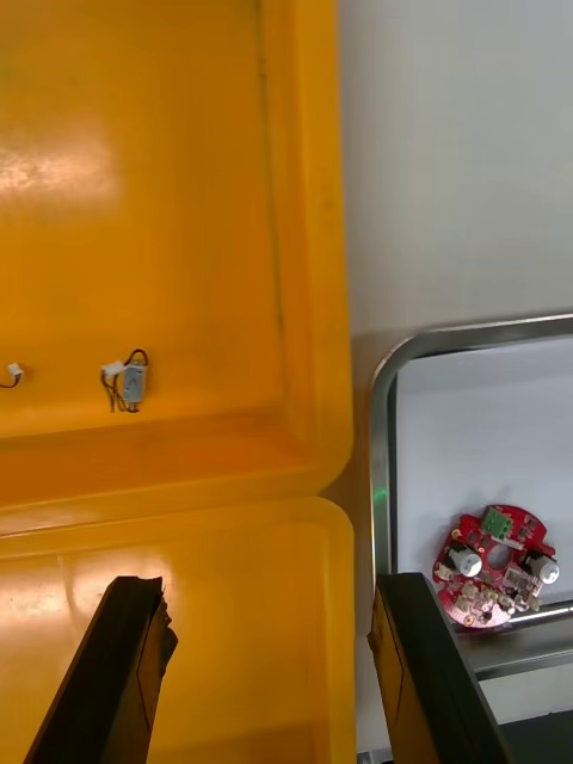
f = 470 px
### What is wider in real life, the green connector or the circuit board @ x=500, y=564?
circuit board

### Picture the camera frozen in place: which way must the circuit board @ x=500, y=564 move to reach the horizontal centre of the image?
left

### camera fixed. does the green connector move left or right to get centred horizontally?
left

